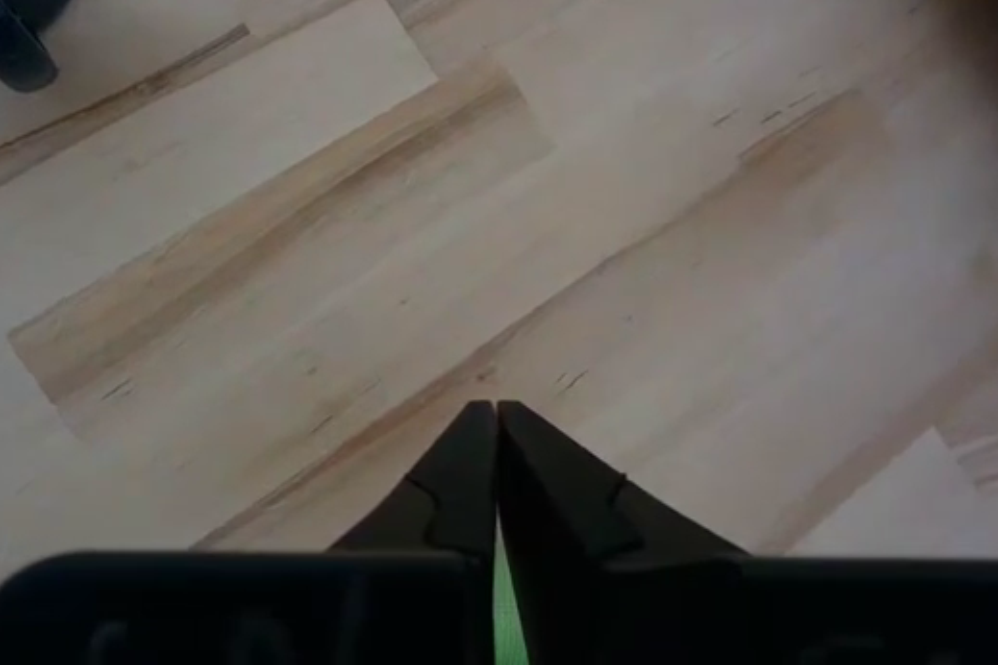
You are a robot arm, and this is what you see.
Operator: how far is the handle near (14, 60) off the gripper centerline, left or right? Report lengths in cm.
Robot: Left 12.4 centimetres.
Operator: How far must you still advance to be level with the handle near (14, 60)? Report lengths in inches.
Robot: 3.3 inches.
